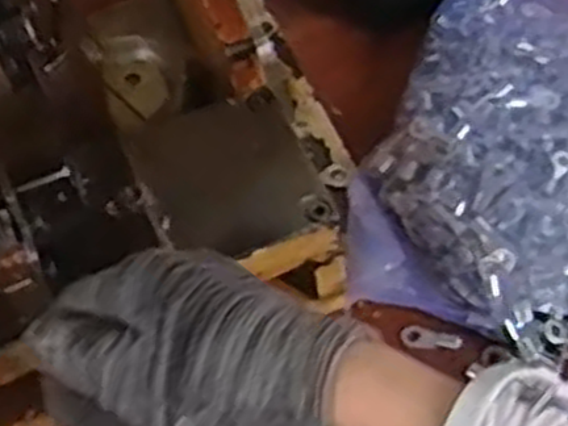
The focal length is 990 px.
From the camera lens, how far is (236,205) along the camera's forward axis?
0.44 m

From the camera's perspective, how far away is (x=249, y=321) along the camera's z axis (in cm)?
31.5

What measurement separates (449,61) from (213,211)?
171 mm

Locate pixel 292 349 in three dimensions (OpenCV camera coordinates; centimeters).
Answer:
(0.3, 4.2, 30.5)

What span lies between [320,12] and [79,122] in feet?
0.70

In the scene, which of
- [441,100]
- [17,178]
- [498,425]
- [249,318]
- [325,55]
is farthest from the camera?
[325,55]

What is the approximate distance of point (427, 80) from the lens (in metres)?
0.53

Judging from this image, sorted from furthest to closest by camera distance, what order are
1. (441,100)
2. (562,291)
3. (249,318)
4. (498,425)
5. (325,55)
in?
(325,55), (441,100), (562,291), (249,318), (498,425)

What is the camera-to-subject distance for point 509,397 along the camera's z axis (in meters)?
0.29

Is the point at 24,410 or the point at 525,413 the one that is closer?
the point at 525,413

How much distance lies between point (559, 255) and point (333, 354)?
0.21 m

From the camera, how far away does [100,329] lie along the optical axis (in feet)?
1.10

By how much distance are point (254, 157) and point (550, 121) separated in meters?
0.16

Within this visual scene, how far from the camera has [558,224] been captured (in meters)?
0.48

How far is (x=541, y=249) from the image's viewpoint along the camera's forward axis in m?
0.47

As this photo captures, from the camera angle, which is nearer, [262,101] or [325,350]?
[325,350]

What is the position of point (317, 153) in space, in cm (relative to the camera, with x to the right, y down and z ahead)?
(1.8, -3.2, 53.7)

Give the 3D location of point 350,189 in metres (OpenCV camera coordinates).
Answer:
(0.034, -0.012, 0.515)

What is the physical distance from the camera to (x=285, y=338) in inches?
12.14

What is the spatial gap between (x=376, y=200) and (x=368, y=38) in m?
0.13

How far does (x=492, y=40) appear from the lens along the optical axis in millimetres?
541

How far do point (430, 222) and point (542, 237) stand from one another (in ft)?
0.18

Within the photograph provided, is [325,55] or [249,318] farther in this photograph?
[325,55]
